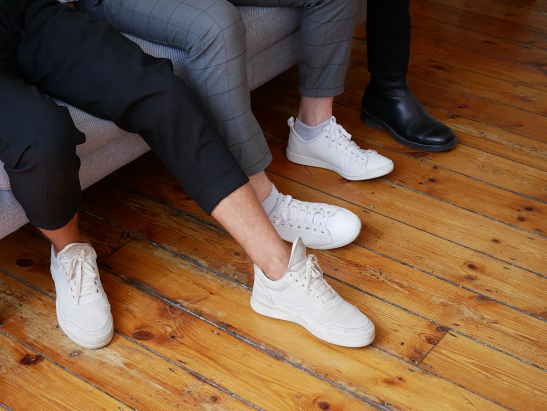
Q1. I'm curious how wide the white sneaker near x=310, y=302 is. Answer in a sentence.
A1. The breadth of the white sneaker near x=310, y=302 is about 0.1 m.

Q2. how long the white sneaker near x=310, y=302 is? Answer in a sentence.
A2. In the real world, the longest dimension of the white sneaker near x=310, y=302 is about 0.3 m.

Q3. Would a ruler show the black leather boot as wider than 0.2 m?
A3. No.

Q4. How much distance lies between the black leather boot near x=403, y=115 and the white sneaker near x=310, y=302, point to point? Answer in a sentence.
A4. A string stretched from the black leather boot near x=403, y=115 to the white sneaker near x=310, y=302 would measure 0.8 m.

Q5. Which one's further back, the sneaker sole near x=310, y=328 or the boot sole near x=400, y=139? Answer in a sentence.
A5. Between the sneaker sole near x=310, y=328 and the boot sole near x=400, y=139, the greater distance from the camera belongs to the boot sole.

